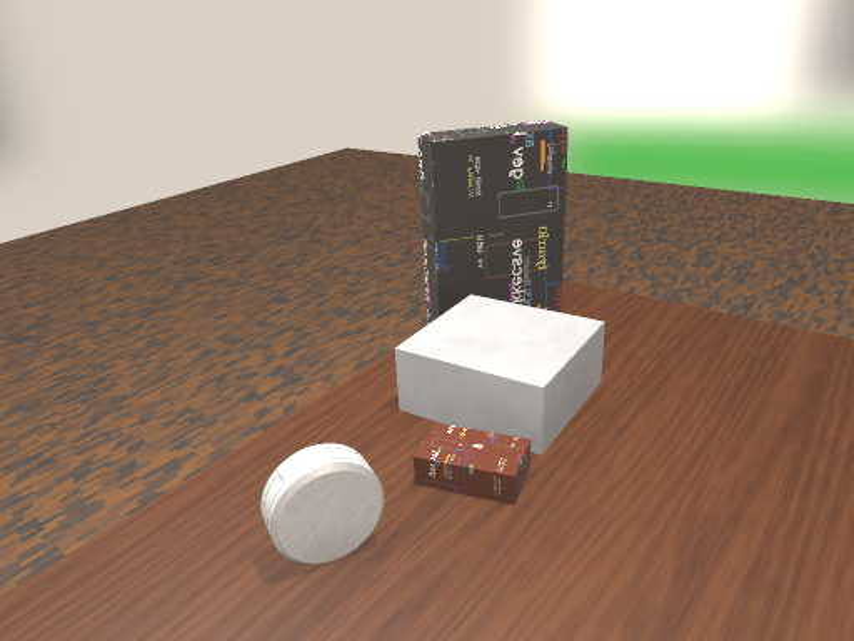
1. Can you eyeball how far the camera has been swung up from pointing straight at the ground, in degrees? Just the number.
65
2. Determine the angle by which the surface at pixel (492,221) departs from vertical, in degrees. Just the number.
0
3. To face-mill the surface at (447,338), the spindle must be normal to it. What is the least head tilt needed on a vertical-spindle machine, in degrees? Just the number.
0
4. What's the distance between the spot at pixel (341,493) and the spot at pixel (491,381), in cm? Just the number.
18.6
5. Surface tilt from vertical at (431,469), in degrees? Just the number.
1
